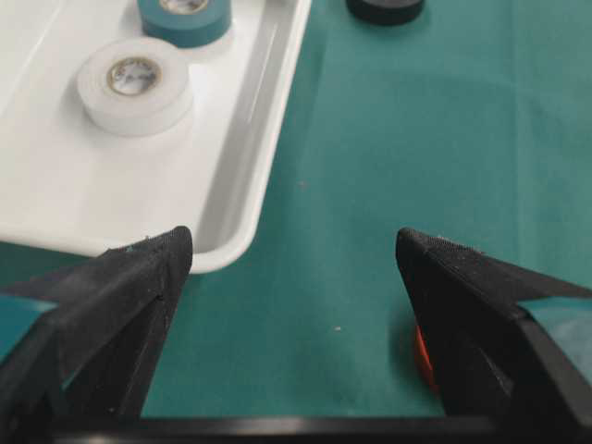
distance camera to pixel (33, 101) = 41.7 cm
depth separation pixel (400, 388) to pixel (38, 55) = 11.9 cm
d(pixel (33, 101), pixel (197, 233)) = 16.3 cm
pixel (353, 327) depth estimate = 33.8 cm
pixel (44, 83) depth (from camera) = 42.6 cm
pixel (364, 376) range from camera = 32.4 cm
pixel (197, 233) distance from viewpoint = 36.5 cm
